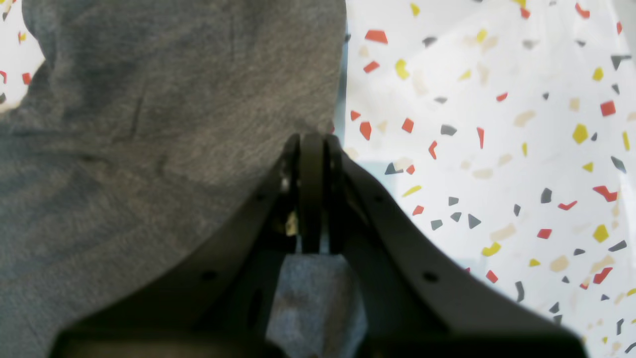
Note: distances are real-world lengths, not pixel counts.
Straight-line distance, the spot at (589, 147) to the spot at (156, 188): two hundred seventy-eight millimetres.
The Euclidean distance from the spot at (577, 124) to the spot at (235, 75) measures two hundred twenty-one millimetres.
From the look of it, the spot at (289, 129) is one hundred fifty-seven millimetres from the camera.
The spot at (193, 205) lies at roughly one hundred sixty-four millimetres from the camera.
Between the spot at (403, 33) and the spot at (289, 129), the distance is ninety-four millimetres.
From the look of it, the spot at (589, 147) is one hundred seventy-seven millimetres from the camera.
